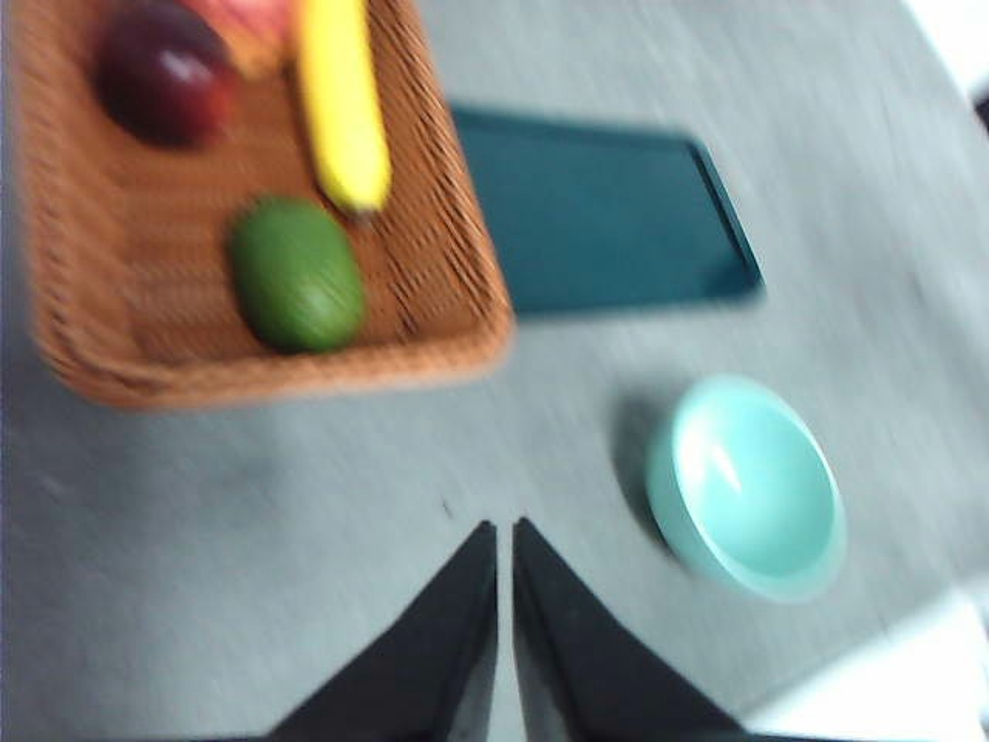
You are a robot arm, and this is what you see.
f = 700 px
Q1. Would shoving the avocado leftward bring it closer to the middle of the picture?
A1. no

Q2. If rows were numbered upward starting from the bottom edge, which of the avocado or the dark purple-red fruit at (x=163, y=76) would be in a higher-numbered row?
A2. the dark purple-red fruit

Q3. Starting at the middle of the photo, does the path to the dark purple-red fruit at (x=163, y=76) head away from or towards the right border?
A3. away from

